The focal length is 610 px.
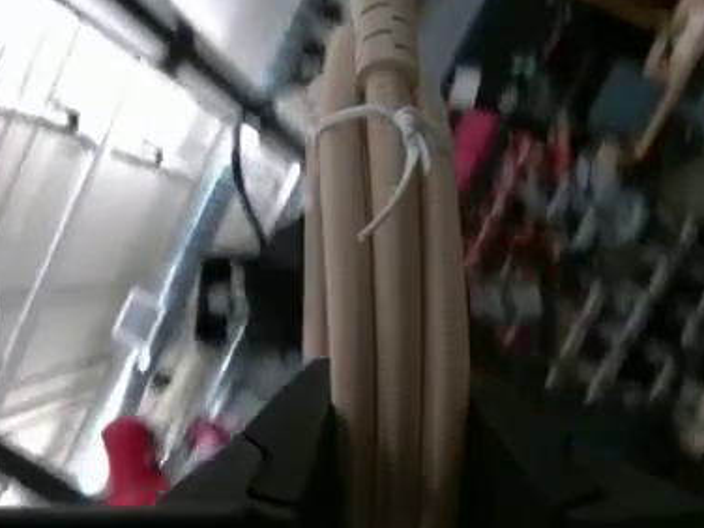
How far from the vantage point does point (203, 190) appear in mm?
4353

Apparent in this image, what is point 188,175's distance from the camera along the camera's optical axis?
4.33 metres

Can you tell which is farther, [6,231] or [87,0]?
[6,231]

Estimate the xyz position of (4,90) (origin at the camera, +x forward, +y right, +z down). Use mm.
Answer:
(2673, -1578, -785)

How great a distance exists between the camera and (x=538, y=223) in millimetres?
2259

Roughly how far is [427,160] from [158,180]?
13.736 ft

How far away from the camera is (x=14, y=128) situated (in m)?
2.81

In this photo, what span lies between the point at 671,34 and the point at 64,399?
3.97m

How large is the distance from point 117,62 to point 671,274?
2897mm

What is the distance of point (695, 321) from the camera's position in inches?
84.87

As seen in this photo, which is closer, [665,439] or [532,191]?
[665,439]

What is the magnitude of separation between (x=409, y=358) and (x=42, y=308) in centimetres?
387.0

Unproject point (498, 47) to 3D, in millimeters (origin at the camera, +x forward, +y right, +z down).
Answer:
(4647, 1101, -1628)

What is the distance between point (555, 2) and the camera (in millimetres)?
4503

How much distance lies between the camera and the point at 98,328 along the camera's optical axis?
414.6 centimetres

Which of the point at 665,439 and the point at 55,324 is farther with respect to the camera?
the point at 55,324

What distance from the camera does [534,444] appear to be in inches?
2.80

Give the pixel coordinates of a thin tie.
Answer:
[407, 122]
